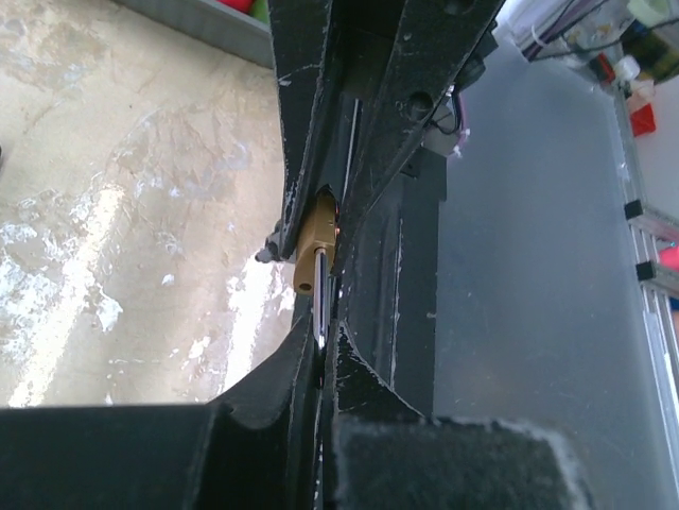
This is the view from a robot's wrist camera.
How far does the spot at pixel column 660, row 233 sit from the spot at pixel column 494, row 77? Give it in cm. Number only.
40.0
The spot at pixel column 340, row 366 or the spot at pixel column 623, row 451, which one's closer?
spot at pixel column 340, row 366
What distance is there between the spot at pixel column 623, row 451 and the spot at pixel column 324, row 287? Give it in cm. Number only.
54.9
Quick check: how far is the spot at pixel column 400, row 114 from the spot at pixel column 340, row 366? Give it in cm. Number only.
7.7
Give the depth of the spot at pixel column 660, row 233 relative to the camera. Give it in cm. Number only.
70.8
Which would the camera see as farther away: the spot at pixel column 98, row 336 or the spot at pixel column 324, row 287?
spot at pixel column 98, row 336
At what distance from the camera does the spot at pixel column 494, row 77 appear? Give it in cm. Number only.
63.7
